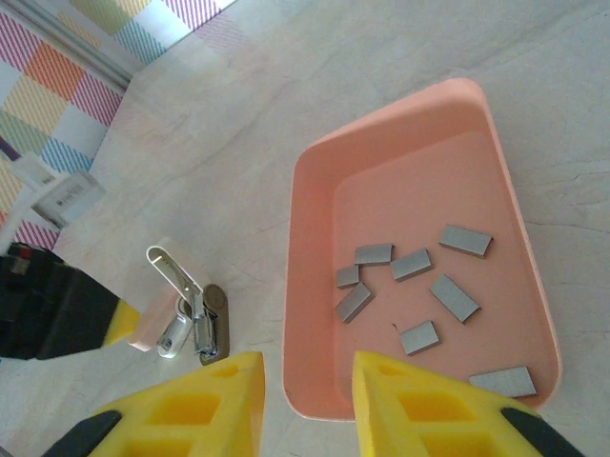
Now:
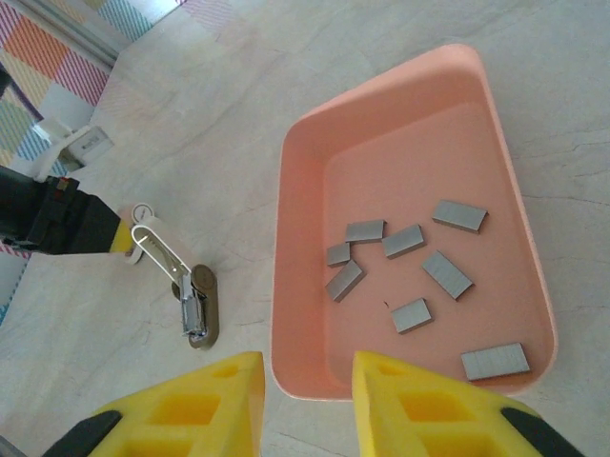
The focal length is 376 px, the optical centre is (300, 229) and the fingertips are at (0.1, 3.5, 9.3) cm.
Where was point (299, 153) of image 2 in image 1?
[310, 178]
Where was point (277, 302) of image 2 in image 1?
[288, 322]
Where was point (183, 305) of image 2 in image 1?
[194, 324]
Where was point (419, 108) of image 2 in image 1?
[426, 136]
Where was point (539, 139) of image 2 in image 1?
[541, 168]
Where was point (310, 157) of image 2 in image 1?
[320, 181]
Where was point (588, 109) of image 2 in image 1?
[588, 140]
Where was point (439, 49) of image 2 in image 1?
[445, 83]
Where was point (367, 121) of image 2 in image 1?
[375, 148]
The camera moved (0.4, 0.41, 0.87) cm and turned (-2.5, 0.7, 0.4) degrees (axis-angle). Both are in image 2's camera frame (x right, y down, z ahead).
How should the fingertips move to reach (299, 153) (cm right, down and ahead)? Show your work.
Same point in image 1: (310, 178)
Lens distortion: small
Without the rotation = (310, 178) rotated by (2.5, -0.7, -0.4) degrees = (305, 161)
Disparity in y = 161 - 153 = 8 px, too small to triangulate
Depth by eye ≈ 26.6 cm
Right of the camera = (x - centre x) * depth / focal length = (299 - 300) * 26.6 / 376 = -0.1 cm
Down from the camera = (y - centre y) * depth / focal length = (153 - 229) * 26.6 / 376 = -5.4 cm
Offset = (right, down, depth) - fingertips = (-0.1, -5.4, 26.6) - (0.1, 3.5, 9.3) = (-0.2, -8.9, 17.3) cm
Would closing now pinch that exact spot? no
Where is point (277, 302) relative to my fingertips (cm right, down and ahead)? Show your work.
Same point in image 1: (288, 322)
Lens distortion: small
Without the rotation = (288, 322) rotated by (2.5, -0.7, -0.4) degrees = (284, 305)
Disparity in x = 284 - 277 = 7 px, too small to triangulate
Depth by eye ≈ 21.1 cm
Right of the camera = (x - centre x) * depth / focal length = (277 - 300) * 21.1 / 376 = -1.3 cm
Down from the camera = (y - centre y) * depth / focal length = (302 - 229) * 21.1 / 376 = 4.1 cm
Offset = (right, down, depth) - fingertips = (-1.3, 4.1, 21.1) - (0.1, 3.5, 9.3) = (-1.4, 0.6, 11.8) cm
Would closing now pinch that exact spot? no
